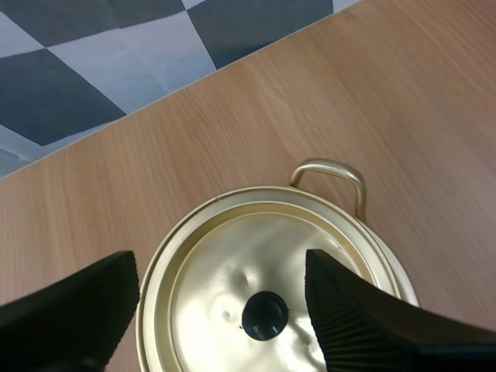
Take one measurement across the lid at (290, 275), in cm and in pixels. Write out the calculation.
True size ≈ 18.2 cm
Opposite edges: (135, 336), (383, 240)
Size in the image = √((383 - 135)² + (336 - 240)²) = 266 px
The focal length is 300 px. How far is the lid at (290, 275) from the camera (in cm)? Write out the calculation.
Depth = focal length · true size / size in the image = 300 · 18.2 / 266 = 20.5 cm
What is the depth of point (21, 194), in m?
0.37
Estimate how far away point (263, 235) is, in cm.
22.0
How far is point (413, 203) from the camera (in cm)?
26.8
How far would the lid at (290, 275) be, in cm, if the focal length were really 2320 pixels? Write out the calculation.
Depth = focal length · true size / size in the image = 2320 · 18.2 / 266 = 158.7 cm
